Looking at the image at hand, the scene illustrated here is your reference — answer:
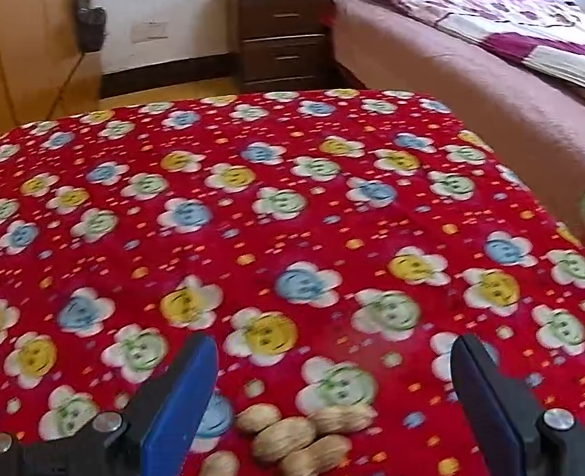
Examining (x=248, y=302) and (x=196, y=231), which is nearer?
(x=248, y=302)

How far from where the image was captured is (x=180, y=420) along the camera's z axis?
87mm

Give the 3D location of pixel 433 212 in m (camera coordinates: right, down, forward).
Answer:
(0.107, -0.019, 0.300)

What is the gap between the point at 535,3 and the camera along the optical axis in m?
1.566

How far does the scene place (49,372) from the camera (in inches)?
7.82

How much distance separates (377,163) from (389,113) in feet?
0.358

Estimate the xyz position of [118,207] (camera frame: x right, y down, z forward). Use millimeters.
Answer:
(-140, -24, 308)

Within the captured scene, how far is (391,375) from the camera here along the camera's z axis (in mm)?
202

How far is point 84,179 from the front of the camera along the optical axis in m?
0.339

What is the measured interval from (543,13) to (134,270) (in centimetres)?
207.8

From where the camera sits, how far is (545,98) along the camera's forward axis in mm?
801

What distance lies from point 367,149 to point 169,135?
19.5 cm

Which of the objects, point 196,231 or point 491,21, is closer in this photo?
point 196,231

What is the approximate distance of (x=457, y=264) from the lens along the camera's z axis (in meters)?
0.259

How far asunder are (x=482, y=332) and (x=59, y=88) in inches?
49.23

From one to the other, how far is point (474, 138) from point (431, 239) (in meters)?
0.180

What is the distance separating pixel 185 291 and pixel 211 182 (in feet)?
0.382

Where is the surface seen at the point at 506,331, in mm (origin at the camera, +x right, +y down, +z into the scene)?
(126, 57, 217)

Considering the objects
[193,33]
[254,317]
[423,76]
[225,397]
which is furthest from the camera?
[193,33]

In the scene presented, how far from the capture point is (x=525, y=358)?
0.659 feet

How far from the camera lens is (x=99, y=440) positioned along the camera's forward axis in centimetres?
7.0

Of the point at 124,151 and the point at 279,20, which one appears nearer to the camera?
the point at 124,151

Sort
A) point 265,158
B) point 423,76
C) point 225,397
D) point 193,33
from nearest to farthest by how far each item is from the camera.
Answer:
1. point 225,397
2. point 265,158
3. point 423,76
4. point 193,33
